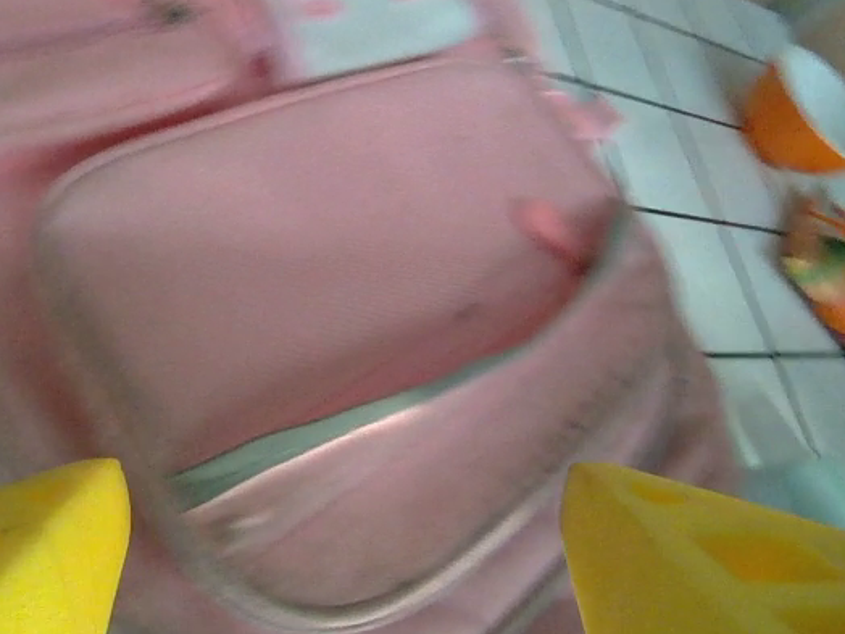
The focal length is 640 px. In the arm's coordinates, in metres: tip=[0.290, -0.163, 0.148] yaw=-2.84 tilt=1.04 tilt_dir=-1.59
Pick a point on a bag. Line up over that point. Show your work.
Bag: at (323, 300)
Spot straight below the gripper: (189, 535)
Offset right in the picture: about 0.037 m
Offset up in the picture: about 0.071 m
Picture right, in the arm's axes = (cos(yaw), sin(yaw)) = (cos(-2.84), sin(-2.84)) = (-0.955, -0.297)
Picture up, in the arm's axes = (-sin(yaw), cos(yaw)) = (0.297, -0.955)
Move = offset right * picture right + offset up * picture up = 0.037 * (-0.955, -0.297) + 0.071 * (0.297, -0.955) = (-0.014, -0.079) m
Target = tip + move = (0.290, -0.163) + (-0.014, -0.079) = (0.276, -0.242) m
Distance to move = sqrt((-0.014)^2 + (-0.079)^2) = 0.080 m
Lined up to begin with (within 0.02 m)? 0.080 >= 0.02, so no
